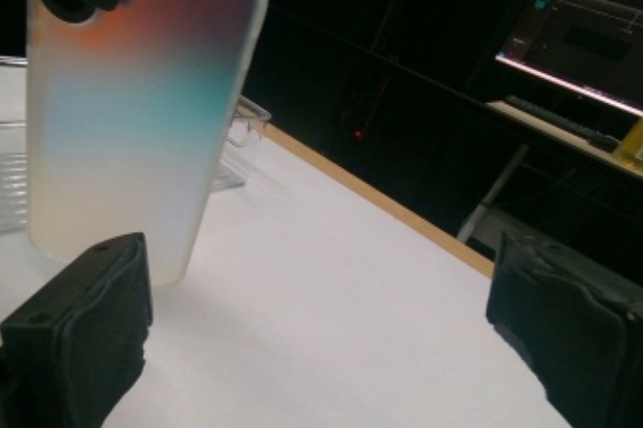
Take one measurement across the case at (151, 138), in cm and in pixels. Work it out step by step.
Physical span ≈ 7.9 cm
Edge pixels: (27, 137), (223, 140)
Apparent span = √((223 - 27)² + (140 - 137)²) = 196 px
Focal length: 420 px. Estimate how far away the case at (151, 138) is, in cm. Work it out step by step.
Depth = focal length × physical span / apparent span = 420 × 7.9 / 196 = 16.9 cm
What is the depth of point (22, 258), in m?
0.242
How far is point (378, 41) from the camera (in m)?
1.863
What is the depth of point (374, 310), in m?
0.318
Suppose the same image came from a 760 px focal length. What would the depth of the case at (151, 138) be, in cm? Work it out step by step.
Depth = focal length × physical span / apparent span = 760 × 7.9 / 196 = 30.6 cm
